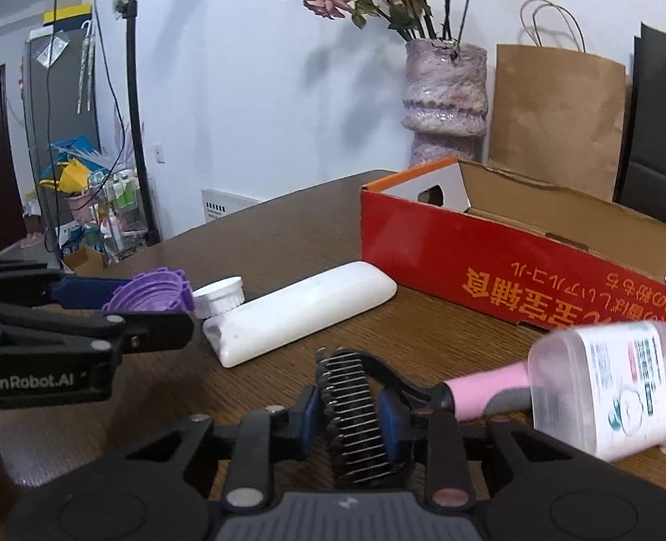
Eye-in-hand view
Prompt: How far apart, point to point, are the spot at (207, 188) and the pink-handled pet comb at pixel (348, 396) in centimetres?
Response: 122.1 cm

Prompt: Tell me the distance from the viewpoint to the white tube at pixel (297, 316). I need it in centimetres.
Response: 21.7 cm

Prompt: Please tell me the depth of the open red cardboard box at pixel (513, 265) as seen from the camera. I need it in centimetres.
Response: 20.7 cm

